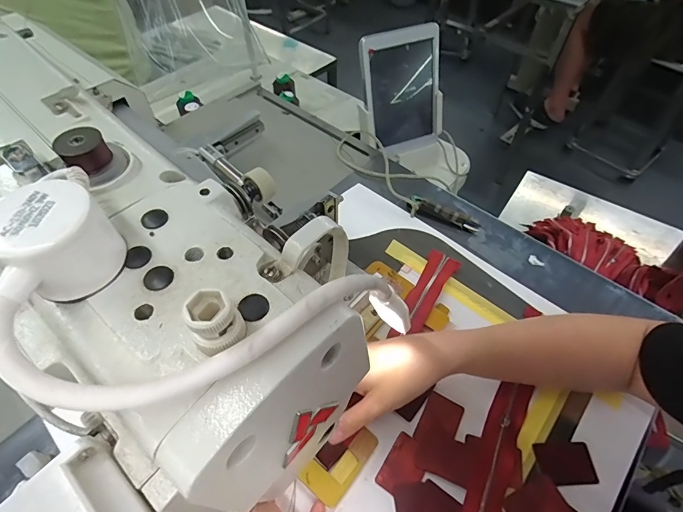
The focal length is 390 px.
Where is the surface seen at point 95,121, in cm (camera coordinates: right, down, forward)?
(-15.7, -8.6, 24.6)

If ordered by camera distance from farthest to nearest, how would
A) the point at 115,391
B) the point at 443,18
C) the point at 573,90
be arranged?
1. the point at 573,90
2. the point at 443,18
3. the point at 115,391

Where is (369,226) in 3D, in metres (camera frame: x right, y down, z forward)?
(0.038, -0.040, 0.525)

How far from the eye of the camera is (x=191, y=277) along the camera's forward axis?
16.8 cm

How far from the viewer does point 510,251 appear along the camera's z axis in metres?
0.508

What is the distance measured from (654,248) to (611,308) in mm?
593

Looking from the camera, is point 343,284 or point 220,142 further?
point 220,142

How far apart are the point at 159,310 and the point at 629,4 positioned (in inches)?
85.92

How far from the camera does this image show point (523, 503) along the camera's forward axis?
33.9 cm

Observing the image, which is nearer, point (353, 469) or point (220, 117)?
point (353, 469)

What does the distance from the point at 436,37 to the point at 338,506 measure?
2.295ft

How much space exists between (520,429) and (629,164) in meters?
1.958

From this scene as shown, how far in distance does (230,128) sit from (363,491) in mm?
486

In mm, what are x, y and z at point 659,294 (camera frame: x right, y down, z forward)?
(617, 75, 750)

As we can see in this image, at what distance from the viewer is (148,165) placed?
21.8 cm

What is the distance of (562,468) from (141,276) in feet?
1.293

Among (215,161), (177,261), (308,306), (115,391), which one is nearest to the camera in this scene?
(115,391)

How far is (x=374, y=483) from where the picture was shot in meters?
0.347

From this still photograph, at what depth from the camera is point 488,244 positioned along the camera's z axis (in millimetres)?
514

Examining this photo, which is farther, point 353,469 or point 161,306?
point 353,469

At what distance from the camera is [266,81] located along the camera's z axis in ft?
3.330

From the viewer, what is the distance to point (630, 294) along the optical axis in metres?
0.469

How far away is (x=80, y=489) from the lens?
133mm
